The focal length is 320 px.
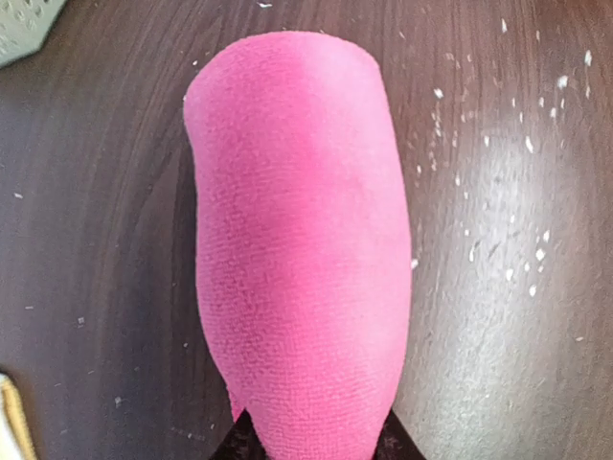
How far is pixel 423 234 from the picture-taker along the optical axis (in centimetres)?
11.9

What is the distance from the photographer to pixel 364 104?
2.87 inches

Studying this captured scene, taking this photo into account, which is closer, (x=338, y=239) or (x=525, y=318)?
(x=338, y=239)

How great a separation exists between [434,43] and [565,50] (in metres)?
0.077

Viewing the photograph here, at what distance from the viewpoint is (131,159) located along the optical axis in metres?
0.143

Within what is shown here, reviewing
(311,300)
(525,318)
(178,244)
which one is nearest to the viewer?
(311,300)

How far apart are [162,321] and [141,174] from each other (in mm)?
71

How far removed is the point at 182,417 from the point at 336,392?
4.22 inches

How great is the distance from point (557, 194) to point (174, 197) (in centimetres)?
17.0

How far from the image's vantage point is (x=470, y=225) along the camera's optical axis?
0.116 metres

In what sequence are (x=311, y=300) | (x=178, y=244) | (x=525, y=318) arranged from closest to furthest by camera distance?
(x=311, y=300)
(x=525, y=318)
(x=178, y=244)

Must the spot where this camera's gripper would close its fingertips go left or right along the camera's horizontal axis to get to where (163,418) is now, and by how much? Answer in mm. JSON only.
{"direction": "left", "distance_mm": 74}

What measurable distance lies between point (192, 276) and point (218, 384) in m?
0.048

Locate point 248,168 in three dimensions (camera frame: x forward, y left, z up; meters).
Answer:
(0.065, 0.014, 0.015)

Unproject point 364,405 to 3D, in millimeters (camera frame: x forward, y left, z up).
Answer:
(62, -11, -35)

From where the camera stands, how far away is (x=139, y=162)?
142 millimetres

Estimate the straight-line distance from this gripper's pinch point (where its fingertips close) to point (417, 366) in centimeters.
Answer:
4.4

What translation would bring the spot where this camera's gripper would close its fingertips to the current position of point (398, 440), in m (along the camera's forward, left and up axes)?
(-0.030, -0.019, 0.006)

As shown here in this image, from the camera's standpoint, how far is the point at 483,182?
11.6 centimetres

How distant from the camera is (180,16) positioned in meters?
0.149

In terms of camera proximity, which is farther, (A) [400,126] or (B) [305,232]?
(A) [400,126]

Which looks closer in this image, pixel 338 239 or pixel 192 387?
pixel 338 239

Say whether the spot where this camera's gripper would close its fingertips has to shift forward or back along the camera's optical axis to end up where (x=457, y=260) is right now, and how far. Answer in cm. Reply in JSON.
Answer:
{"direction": "forward", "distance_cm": 2.3}

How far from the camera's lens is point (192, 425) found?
0.126m

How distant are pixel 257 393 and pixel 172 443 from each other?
0.109 m

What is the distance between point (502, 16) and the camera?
0.120 m

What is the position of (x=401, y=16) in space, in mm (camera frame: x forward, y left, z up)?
(128, -43, 109)
